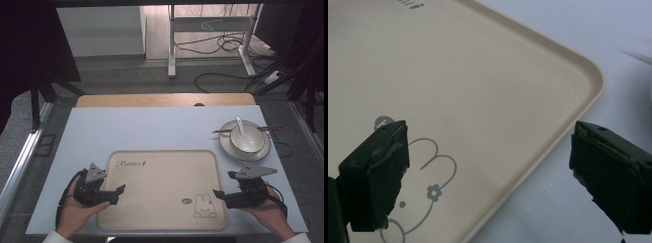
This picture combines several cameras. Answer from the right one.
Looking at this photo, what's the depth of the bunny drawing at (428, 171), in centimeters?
16.9 centimeters
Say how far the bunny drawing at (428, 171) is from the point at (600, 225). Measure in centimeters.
12.8 centimeters
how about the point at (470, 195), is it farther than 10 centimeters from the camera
yes
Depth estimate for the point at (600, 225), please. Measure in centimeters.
15.6 centimeters
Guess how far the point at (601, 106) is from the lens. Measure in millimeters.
210 millimeters
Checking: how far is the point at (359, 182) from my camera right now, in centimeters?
6.2 centimeters
